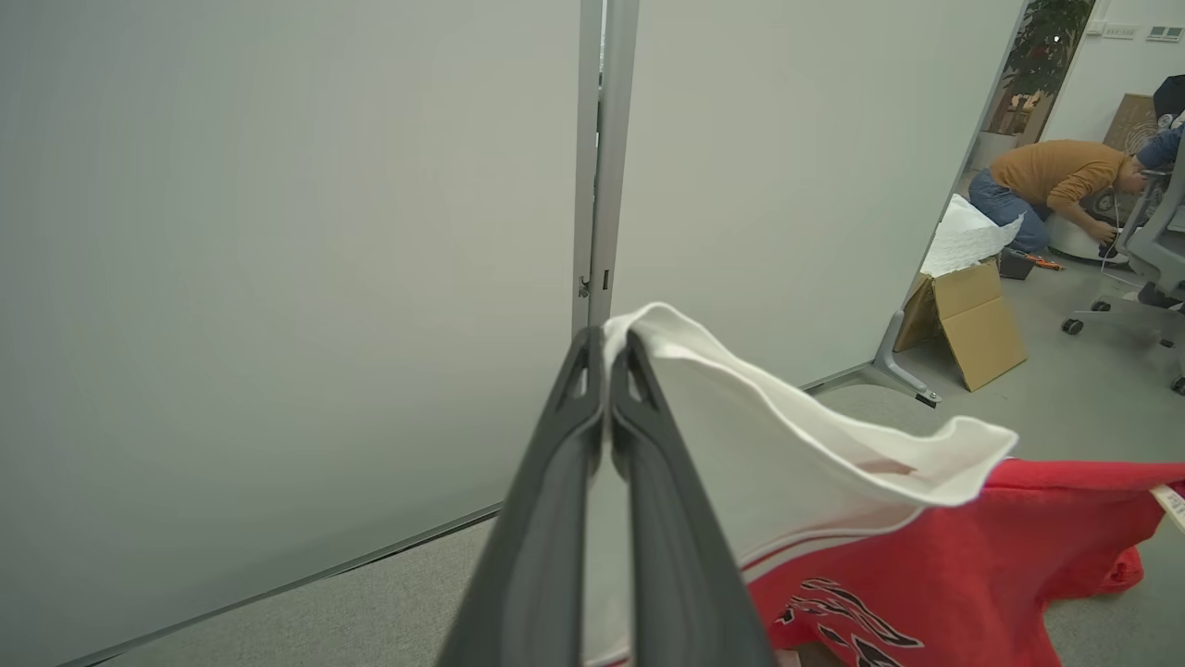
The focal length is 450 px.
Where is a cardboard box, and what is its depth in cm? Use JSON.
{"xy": [956, 308], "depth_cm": 109.3}
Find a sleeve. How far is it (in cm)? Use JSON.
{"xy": [1059, 197], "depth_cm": 162.0}
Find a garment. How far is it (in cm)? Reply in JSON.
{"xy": [997, 202], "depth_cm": 171.5}
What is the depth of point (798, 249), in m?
0.740
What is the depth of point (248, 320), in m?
0.413
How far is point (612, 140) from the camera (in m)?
0.501
